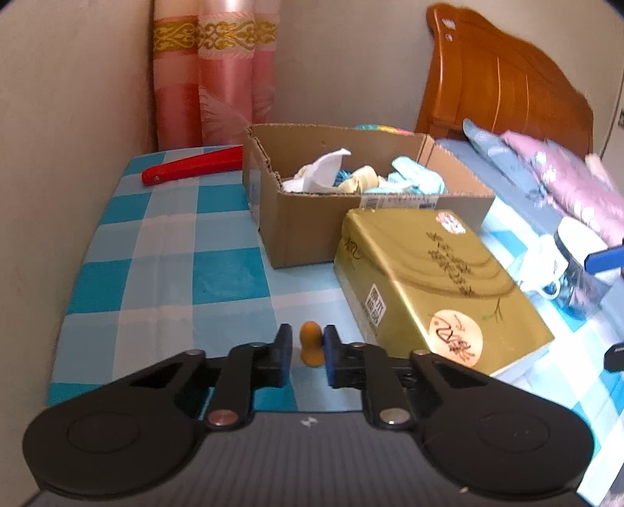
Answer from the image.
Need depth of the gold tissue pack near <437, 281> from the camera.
14.5 cm
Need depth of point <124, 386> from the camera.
6.1 cm
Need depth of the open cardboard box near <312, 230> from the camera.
20.3 cm
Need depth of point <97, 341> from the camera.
15.0 cm
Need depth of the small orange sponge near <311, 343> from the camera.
14.4 cm
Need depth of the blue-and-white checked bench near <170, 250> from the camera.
22.5 cm
